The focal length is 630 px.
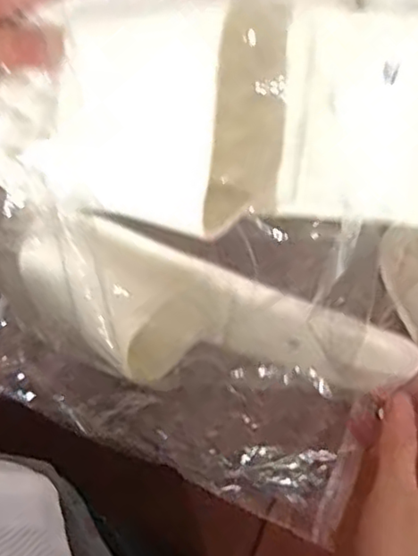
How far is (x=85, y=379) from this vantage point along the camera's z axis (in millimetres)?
569

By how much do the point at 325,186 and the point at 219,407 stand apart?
0.301 metres

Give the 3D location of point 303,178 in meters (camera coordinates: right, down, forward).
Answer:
(0.044, -0.048, 0.298)

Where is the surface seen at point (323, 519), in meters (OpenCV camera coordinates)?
(0.095, 0.201, 0.566)

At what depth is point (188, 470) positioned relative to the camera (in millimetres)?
561

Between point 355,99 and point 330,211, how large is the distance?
5.3cm

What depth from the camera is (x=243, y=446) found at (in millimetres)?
560

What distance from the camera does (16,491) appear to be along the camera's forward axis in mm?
297

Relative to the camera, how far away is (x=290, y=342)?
0.374 m

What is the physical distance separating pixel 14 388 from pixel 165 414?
0.131 m

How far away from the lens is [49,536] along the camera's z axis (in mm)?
290

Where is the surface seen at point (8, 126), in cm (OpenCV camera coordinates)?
(-10.5, -8.0, 31.5)

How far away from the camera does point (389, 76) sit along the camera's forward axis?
0.277m

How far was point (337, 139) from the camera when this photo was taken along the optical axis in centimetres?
29.0

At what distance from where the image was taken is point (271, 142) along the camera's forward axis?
11.80 inches
